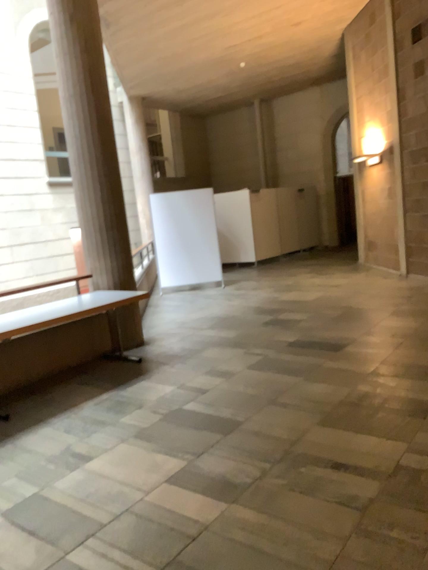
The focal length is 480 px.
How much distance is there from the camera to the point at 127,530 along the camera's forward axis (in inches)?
89.7

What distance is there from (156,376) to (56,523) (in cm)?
209

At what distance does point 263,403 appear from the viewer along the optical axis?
360 centimetres

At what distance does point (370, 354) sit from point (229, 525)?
104 inches

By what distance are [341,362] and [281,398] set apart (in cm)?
92

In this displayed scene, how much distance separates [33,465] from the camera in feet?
9.90

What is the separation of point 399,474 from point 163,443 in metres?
1.44

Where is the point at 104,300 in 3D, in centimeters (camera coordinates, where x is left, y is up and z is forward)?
(107, -17, 468)

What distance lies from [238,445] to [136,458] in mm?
638

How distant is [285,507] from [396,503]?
20.6 inches

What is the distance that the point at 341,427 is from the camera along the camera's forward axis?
3.08m

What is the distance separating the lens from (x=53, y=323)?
4.08 metres

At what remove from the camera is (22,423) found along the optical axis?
146 inches

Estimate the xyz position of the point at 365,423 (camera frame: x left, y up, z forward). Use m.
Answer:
(-0.98, -0.91, 3.10)

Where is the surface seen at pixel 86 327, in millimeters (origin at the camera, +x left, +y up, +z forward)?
(1296, -446, 4859)

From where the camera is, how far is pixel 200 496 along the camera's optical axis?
249cm

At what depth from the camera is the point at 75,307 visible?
4.50 meters

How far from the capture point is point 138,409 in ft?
12.2
